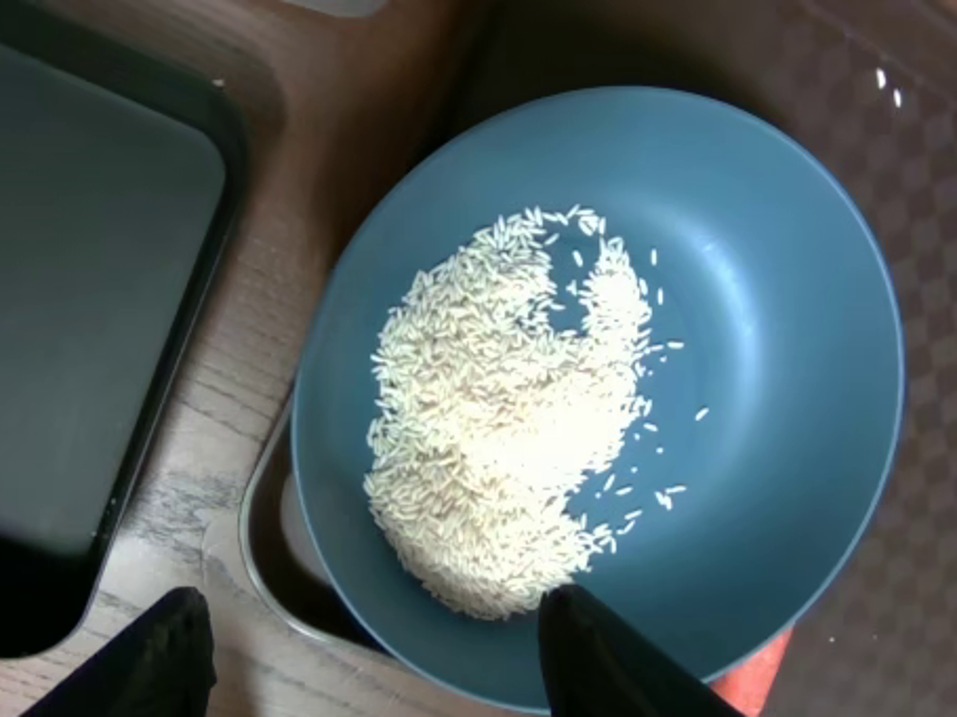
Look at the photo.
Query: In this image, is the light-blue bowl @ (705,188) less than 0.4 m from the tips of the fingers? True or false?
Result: True.
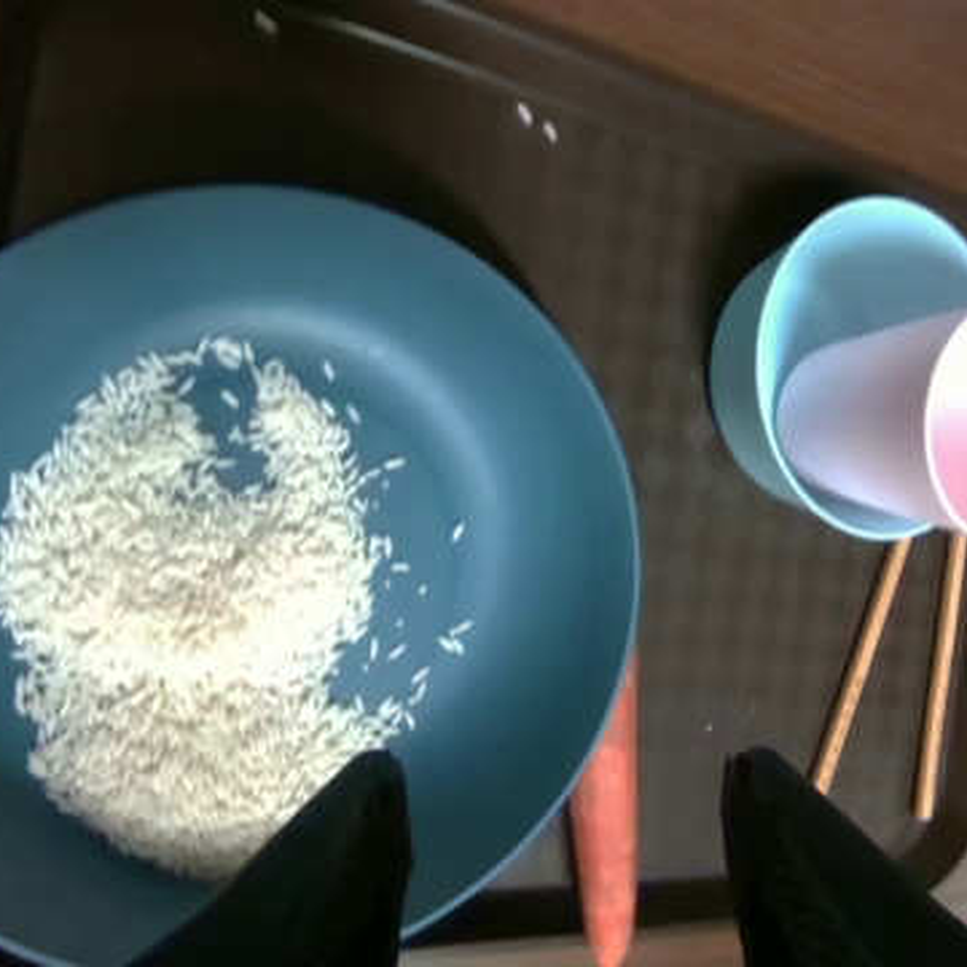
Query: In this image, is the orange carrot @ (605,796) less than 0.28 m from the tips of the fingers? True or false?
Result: True.
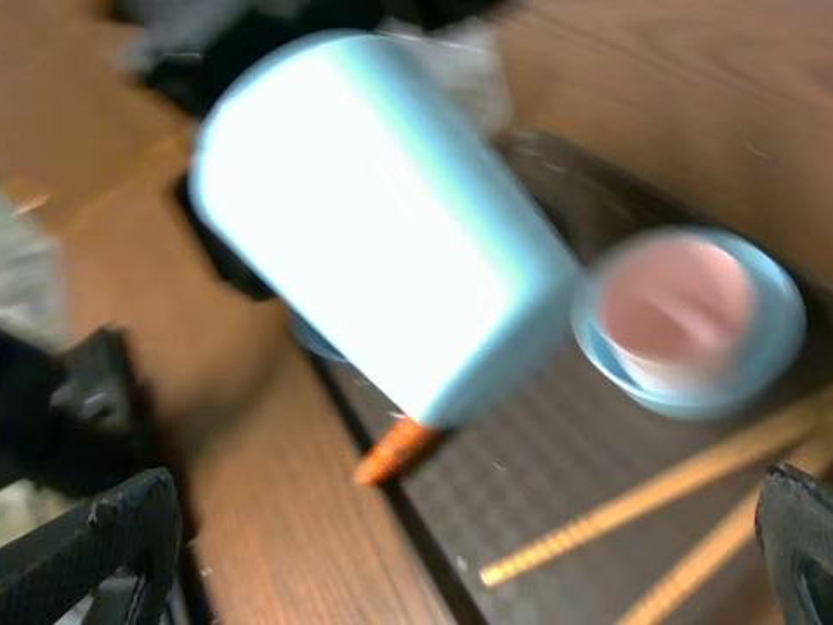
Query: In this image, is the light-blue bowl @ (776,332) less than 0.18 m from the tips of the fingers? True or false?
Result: False.
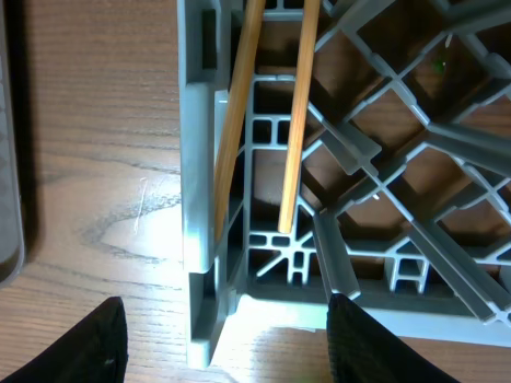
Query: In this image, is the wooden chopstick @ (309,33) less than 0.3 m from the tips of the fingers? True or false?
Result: True.
